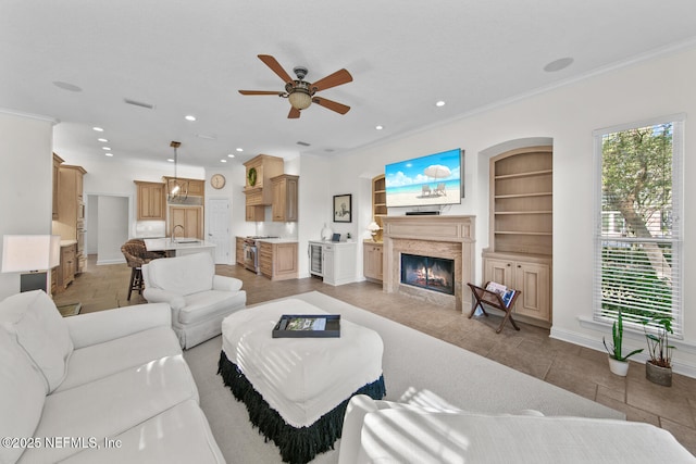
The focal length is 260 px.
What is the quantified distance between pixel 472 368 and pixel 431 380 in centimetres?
45

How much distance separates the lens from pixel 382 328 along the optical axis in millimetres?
3213

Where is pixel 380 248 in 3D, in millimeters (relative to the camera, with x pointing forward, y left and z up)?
(5391, -655, -333)

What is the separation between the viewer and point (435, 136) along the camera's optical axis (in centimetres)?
414

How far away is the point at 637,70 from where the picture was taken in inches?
97.5

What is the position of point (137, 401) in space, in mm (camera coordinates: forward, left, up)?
(1248, 995, -802)

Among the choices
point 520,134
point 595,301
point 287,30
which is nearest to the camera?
point 287,30

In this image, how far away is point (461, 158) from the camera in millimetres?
3785

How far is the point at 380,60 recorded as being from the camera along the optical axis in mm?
2539

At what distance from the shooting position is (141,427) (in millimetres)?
1092

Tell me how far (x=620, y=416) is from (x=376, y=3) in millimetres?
3319

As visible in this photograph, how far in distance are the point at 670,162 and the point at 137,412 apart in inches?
166

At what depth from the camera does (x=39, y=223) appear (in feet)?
12.4

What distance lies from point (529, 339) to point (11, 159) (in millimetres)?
6947

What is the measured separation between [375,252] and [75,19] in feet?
15.8

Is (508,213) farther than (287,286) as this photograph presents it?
No

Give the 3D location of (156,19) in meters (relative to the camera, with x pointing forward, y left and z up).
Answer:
(2.01, 1.46, 1.63)

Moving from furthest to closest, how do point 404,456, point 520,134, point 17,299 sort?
point 520,134, point 17,299, point 404,456

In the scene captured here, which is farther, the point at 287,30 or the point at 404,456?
the point at 287,30

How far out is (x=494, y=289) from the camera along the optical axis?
136 inches

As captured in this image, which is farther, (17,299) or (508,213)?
(508,213)

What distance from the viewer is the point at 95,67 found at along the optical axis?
265 cm

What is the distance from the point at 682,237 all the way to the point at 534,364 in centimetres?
167
